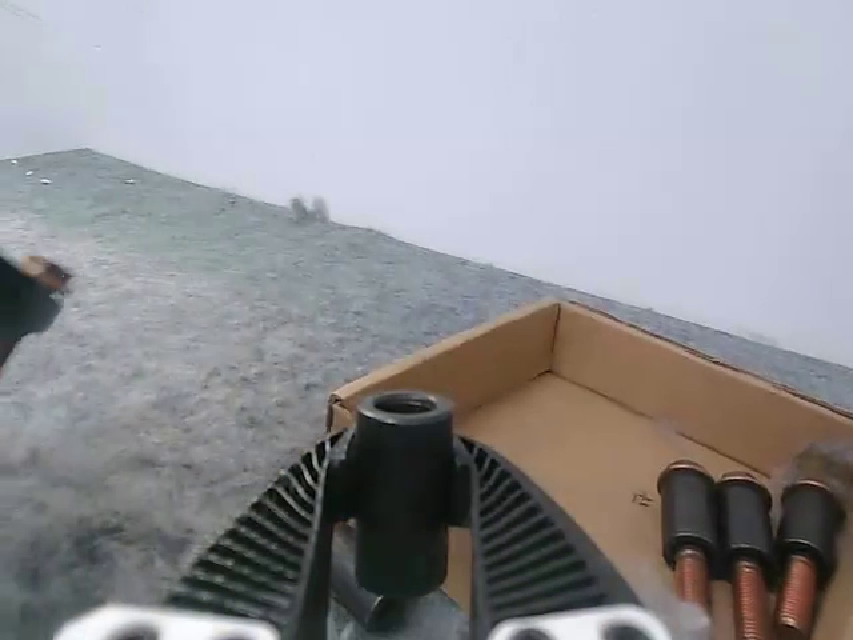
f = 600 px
How much jaw opening does the black sleeve at (397, 512) require? Measure in cm. 2.2 cm
Measure the black sleeve at (397, 512) for me, longest side. Measure in cm. 4.1 cm
How far off is the black sleeve at (397, 512) from whoever took this picture? Measure in cm. 11.7 cm
